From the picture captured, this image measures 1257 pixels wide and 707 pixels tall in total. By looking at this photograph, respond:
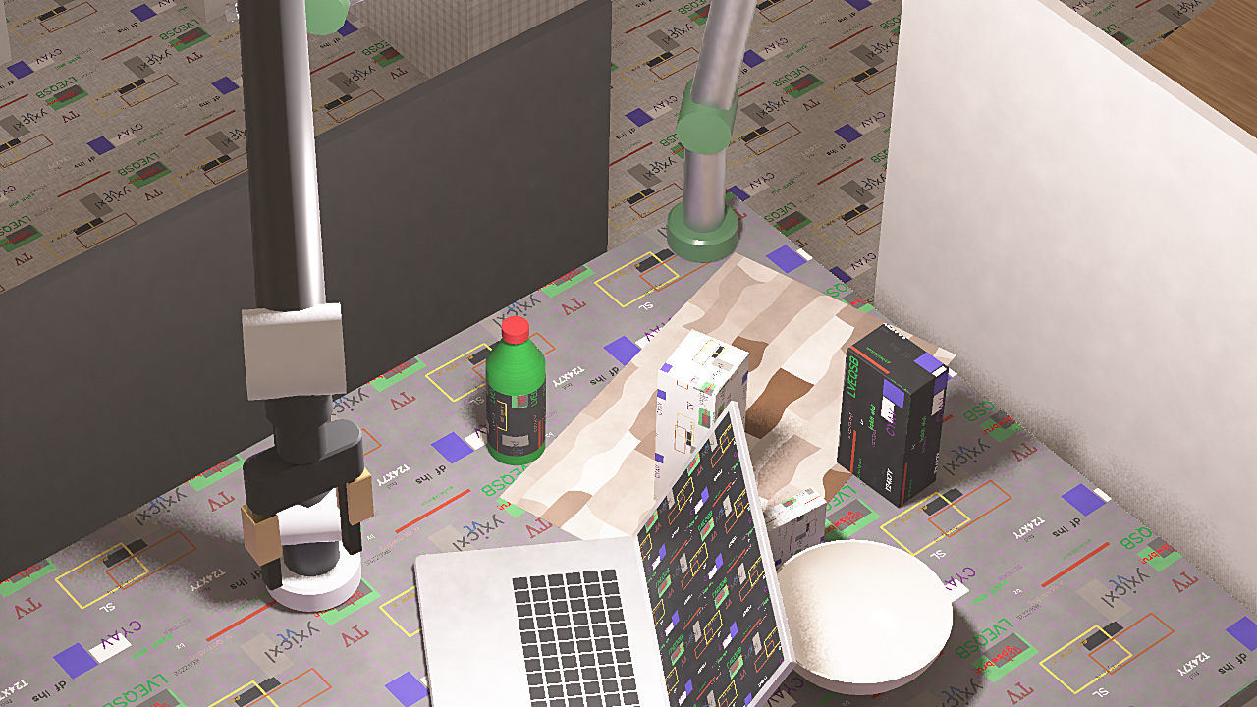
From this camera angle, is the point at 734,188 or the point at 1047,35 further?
the point at 734,188

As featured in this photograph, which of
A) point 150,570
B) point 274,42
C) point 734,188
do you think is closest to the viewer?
point 274,42

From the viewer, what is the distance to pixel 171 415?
401.3 cm

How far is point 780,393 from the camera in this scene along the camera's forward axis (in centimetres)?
383.1

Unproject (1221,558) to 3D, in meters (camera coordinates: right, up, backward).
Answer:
(0.721, -0.249, -4.117)

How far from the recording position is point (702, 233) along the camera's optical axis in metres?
3.968

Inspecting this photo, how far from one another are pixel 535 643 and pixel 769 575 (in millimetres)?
311

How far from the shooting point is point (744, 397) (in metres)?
3.634

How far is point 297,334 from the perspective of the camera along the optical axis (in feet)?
9.602

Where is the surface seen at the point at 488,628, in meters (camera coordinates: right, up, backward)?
(-0.147, -0.290, -3.558)

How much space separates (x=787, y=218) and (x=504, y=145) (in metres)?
1.033

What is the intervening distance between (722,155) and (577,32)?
31.6 centimetres

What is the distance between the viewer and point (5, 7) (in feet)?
17.771

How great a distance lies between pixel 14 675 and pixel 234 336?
627 mm

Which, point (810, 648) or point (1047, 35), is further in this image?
point (1047, 35)

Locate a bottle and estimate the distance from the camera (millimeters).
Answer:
(516,396), 3666 millimeters

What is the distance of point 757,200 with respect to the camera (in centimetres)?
512.0

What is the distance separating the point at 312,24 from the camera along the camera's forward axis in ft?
11.874
